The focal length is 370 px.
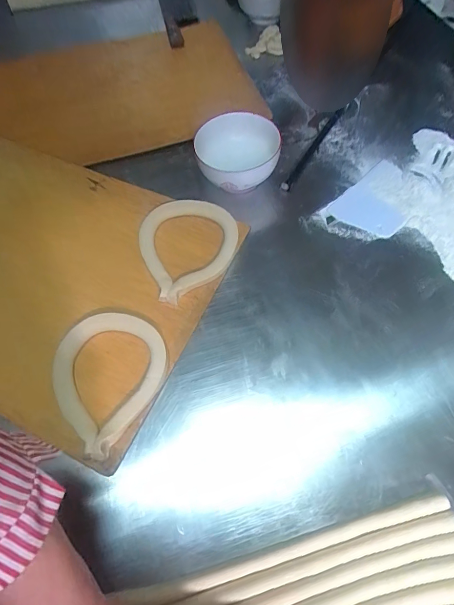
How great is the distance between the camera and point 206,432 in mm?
452

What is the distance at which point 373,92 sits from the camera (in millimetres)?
768

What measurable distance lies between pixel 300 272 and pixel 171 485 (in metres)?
0.33

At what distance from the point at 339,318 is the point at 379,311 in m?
0.06

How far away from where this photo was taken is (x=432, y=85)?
0.77m

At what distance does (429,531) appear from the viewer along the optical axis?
14.50 inches

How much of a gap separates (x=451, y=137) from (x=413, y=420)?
0.54m

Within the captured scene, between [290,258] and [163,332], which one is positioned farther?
[290,258]

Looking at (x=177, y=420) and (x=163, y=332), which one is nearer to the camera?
(x=177, y=420)

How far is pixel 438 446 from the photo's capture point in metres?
0.43

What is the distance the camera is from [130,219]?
61.1 centimetres

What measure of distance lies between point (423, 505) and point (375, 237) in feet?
1.21

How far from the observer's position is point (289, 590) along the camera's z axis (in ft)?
1.16

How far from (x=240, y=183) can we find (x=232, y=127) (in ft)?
0.35

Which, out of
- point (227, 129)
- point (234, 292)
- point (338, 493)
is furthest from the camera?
point (227, 129)

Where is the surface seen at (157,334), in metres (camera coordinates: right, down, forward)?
(-0.091, 0.043, 0.488)

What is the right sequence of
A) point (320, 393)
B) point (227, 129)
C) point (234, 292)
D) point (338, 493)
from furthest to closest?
1. point (227, 129)
2. point (234, 292)
3. point (320, 393)
4. point (338, 493)

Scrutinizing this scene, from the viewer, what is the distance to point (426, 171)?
64.1 centimetres

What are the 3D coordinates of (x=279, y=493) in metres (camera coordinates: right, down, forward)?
(0.059, 0.214, 0.416)

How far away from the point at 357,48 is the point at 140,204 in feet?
1.82

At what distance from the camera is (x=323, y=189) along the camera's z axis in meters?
0.63

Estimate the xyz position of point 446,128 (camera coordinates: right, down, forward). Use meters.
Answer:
(0.421, -0.334, 0.710)

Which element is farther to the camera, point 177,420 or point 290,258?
point 290,258
